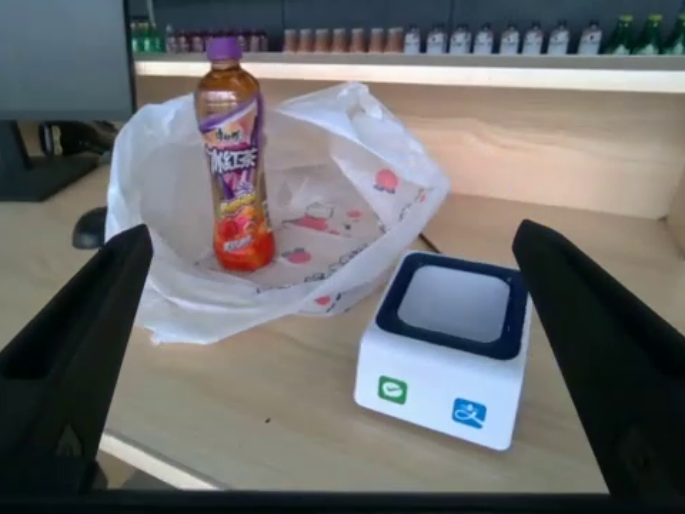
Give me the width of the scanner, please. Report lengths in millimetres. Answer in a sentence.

The real width of the scanner is roughly 96 mm.

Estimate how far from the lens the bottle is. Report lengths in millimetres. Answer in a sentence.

Looking through the camera, the bottle is about 447 mm away.

